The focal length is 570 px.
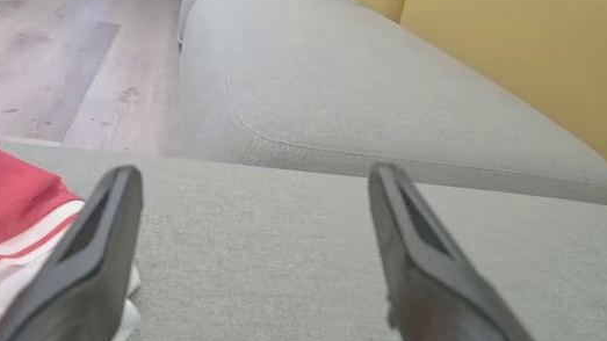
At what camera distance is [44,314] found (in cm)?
7.0

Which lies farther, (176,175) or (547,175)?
(547,175)

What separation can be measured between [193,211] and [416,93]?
1.704 ft

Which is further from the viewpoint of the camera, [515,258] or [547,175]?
[547,175]

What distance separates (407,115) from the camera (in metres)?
0.736

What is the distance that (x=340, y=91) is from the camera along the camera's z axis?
0.754 metres

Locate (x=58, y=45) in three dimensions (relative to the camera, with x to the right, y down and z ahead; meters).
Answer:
(-0.827, -0.422, 1.830)

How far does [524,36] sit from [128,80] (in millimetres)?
1099

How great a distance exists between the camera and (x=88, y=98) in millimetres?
1478

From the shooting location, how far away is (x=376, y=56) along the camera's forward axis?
0.974 meters

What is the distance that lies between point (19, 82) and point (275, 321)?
4.703 ft

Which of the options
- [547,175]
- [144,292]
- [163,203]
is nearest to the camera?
[144,292]

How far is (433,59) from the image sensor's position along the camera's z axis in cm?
109.6

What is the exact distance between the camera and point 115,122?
137.9cm

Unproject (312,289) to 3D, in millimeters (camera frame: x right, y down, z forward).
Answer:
(4, 63, 310)

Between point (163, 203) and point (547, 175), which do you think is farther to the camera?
point (547, 175)

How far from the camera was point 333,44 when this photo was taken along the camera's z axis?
99.1 cm

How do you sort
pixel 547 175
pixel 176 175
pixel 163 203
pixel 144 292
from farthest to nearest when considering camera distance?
pixel 547 175 → pixel 176 175 → pixel 163 203 → pixel 144 292

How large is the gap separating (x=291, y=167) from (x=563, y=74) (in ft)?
1.992

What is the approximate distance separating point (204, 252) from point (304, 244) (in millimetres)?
64

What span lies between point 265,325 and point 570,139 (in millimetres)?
696

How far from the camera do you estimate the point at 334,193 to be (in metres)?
0.440

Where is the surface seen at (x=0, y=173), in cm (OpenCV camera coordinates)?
(-15.0, 0.2, 27.0)
